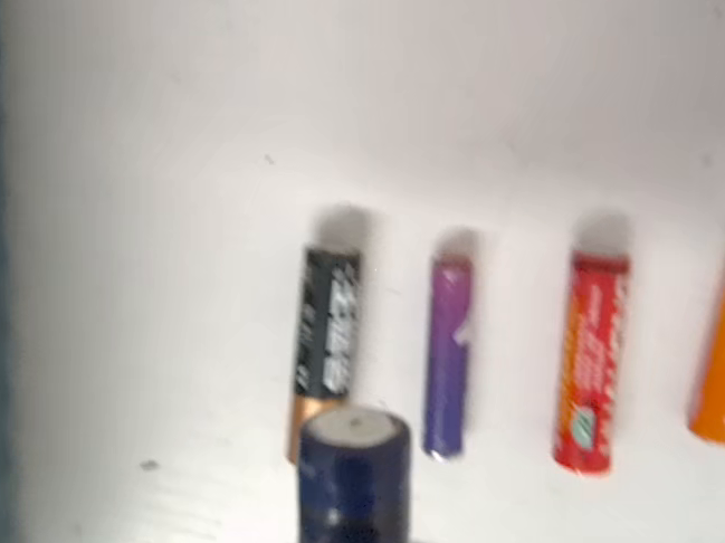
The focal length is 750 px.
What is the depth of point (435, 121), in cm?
17.4
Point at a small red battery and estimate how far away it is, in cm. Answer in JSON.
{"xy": [595, 273], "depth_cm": 16.4}
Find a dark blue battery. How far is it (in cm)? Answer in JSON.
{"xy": [358, 445], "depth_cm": 7.9}
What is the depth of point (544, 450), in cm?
18.0
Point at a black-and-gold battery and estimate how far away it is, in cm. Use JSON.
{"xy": [327, 324], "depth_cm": 16.6}
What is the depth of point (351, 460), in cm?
7.8
